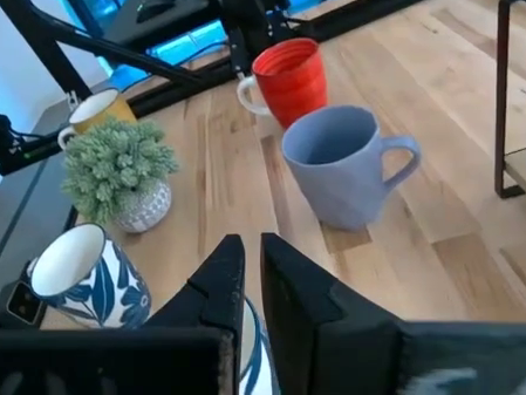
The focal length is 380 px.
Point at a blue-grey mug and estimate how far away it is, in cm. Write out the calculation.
Location: (334, 147)
Edges: (295, 123), (387, 195)
Span in pixels = sqrt((387 - 295)^2 + (195 - 123)^2) = 117 px
Actual span: about 11.3 cm
Distance = focal length * actual span / span in pixels = 380 * 11.3 / 117 = 36.7 cm
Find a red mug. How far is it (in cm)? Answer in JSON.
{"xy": [287, 76], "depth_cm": 45.5}
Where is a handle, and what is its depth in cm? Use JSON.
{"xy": [251, 108], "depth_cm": 59.6}
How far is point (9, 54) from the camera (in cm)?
330.8
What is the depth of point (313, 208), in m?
0.388
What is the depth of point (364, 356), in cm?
4.6
